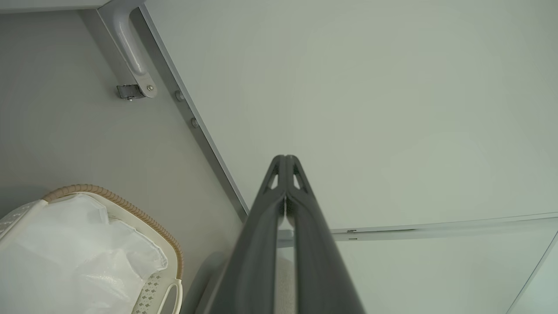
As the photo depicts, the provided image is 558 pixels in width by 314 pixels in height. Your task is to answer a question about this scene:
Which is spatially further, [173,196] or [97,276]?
[173,196]

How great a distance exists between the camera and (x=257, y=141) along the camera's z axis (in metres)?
0.691

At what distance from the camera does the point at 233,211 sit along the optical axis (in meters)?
0.911

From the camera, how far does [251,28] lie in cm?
51.9

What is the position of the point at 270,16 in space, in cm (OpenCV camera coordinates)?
(-1.9, -31.5, 49.9)

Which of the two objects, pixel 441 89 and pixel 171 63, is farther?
pixel 171 63

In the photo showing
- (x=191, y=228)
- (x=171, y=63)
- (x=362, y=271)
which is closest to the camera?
(x=171, y=63)

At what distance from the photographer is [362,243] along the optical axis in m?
0.859

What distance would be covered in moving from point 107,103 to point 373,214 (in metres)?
0.872

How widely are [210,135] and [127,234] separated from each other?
0.388m

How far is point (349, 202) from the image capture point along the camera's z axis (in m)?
0.763

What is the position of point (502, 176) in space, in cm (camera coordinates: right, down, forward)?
(64.2, 7.6, 58.4)

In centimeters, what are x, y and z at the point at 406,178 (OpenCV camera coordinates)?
(39.9, 8.7, 66.4)

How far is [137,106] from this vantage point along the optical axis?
566 millimetres

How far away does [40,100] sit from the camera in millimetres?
370

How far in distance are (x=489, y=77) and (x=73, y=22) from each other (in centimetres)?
93.8

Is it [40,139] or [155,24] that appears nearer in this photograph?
[40,139]

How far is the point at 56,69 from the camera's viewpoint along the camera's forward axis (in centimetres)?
40.1

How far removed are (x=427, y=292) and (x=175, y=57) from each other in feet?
4.573

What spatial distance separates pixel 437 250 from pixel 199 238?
35.06 inches

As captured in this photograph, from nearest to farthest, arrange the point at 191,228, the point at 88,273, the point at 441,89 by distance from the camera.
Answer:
the point at 88,273, the point at 441,89, the point at 191,228

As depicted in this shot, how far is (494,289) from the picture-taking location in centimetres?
87.0

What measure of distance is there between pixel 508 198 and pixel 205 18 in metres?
1.013
